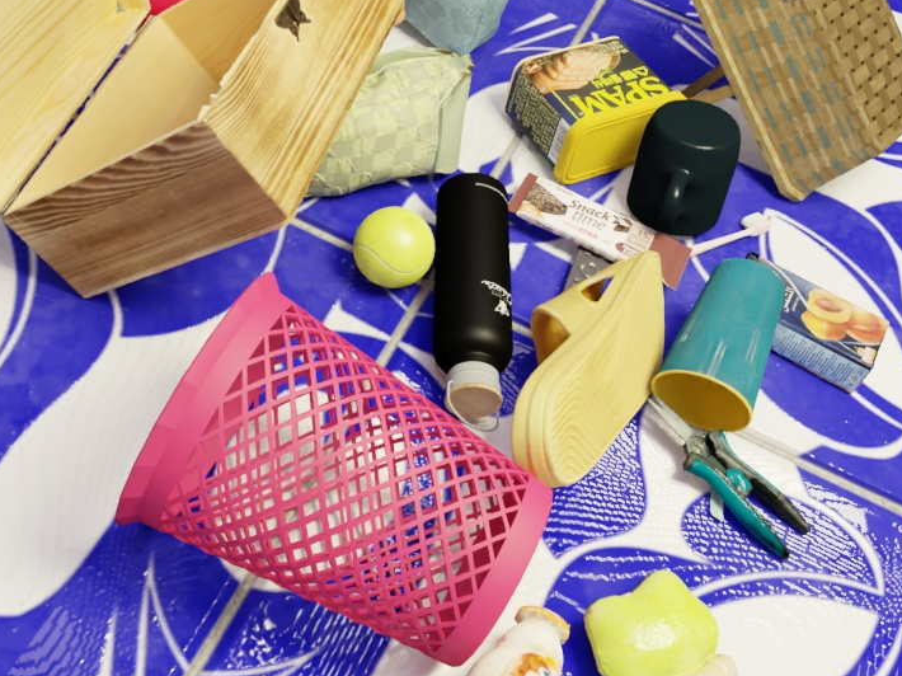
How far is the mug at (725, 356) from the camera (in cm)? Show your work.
Edge pixels: (746, 258), (698, 428)
Actual size across the view ≈ 13.7 cm
Apparent size = √((746 − 698)² + (428 − 258)²) = 177 px
Focal length ≈ 1170 px
Depth = focal length × actual size / apparent size = 1170 × 13.7 / 177 = 90.6 cm
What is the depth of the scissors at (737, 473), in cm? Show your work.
Edge pixels: (648, 405), (785, 541)
Actual size across the view ≈ 14.3 cm
Apparent size = √((785 − 648)² + (541 − 405)²) = 193 px
Depth = focal length × actual size / apparent size = 1170 × 14.3 / 193 = 86.7 cm
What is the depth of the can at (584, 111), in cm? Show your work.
Edge pixels: (521, 60), (635, 160)
Actual size across the view ≈ 14.2 cm
Apparent size = √((635 − 521)² + (160 − 60)²) = 152 px
Depth = focal length × actual size / apparent size = 1170 × 14.2 / 152 = 109.3 cm
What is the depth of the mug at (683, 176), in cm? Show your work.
Edge pixels: (704, 102), (661, 232)
Actual size across the view ≈ 12.0 cm
Apparent size = √((704 − 661)² + (232 − 102)²) = 137 px
Depth = focal length × actual size / apparent size = 1170 × 12.0 / 137 = 102.5 cm
